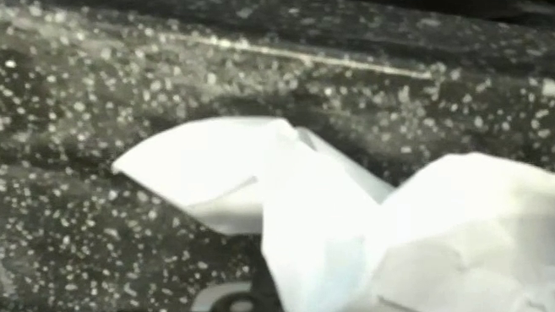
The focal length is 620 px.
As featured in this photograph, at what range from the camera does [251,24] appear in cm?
14.2

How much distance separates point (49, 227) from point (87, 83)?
52mm

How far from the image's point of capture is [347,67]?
13.4cm

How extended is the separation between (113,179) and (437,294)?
8.8cm

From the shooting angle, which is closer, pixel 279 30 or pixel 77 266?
pixel 279 30

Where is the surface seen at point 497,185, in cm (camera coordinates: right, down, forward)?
(4.9, 0.7, 13.4)

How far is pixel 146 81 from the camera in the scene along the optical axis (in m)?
0.149

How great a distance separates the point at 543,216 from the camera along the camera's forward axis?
0.131 m

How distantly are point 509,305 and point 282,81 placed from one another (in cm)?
7.0

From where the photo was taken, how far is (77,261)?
0.188 meters

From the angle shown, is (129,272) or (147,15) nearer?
(147,15)

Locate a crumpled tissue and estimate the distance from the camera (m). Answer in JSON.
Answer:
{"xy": [478, 257], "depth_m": 0.131}

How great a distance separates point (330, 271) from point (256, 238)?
0.113 ft

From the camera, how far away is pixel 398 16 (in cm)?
15.2

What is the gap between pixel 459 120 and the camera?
134mm

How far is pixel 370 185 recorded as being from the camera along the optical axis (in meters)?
0.142

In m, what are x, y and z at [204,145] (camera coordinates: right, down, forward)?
(-0.017, -0.003, 0.149)

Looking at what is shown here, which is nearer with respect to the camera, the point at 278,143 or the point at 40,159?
the point at 278,143
